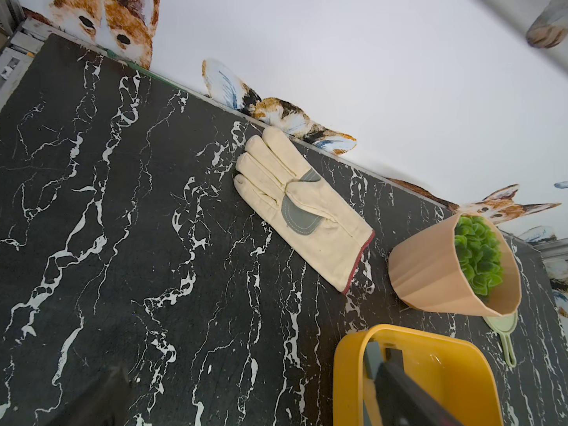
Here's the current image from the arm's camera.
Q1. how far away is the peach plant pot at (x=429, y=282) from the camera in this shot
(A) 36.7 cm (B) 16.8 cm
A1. (A)

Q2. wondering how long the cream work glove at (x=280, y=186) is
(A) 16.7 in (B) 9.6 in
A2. (B)

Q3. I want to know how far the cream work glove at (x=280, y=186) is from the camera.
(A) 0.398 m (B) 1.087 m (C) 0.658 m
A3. (A)

